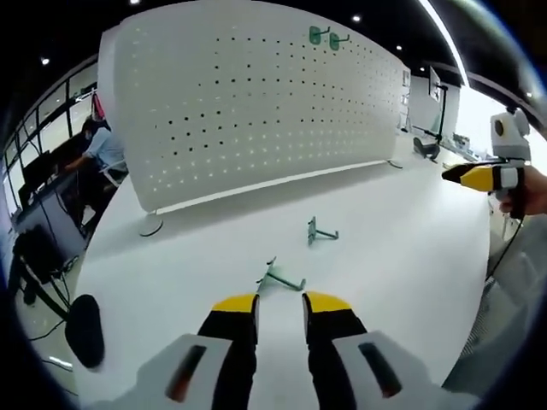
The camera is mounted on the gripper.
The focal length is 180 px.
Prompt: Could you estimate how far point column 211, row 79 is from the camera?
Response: Estimated at 0.206 m.

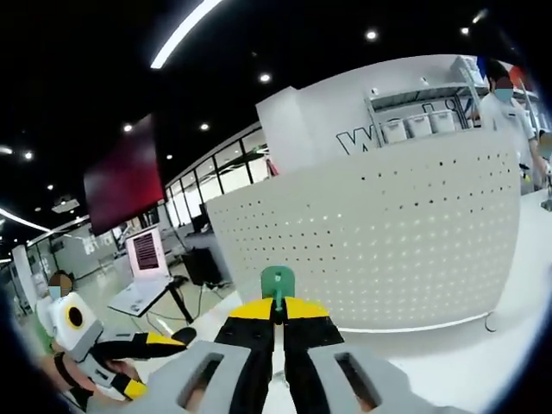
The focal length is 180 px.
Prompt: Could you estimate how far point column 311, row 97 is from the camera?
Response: Estimated at 2.413 m.

